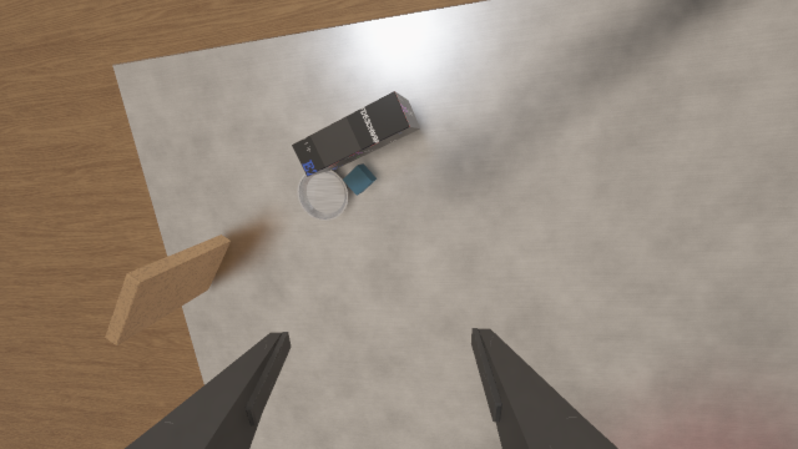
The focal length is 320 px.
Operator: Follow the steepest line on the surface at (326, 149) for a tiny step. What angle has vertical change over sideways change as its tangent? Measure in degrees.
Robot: around 0 degrees
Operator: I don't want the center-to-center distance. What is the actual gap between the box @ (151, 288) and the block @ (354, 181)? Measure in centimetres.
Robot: around 19.0cm
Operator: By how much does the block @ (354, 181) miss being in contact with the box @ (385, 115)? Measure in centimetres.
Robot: around 0.7cm
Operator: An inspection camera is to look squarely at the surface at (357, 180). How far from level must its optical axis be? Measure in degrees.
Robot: around 90 degrees
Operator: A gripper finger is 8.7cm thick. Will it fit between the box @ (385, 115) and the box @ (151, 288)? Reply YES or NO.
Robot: YES
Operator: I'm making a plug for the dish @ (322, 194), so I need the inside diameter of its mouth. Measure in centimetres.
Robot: around 5.9cm
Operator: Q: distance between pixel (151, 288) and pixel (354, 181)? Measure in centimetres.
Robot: around 23.5cm
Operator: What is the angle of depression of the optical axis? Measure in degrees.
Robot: around 71 degrees
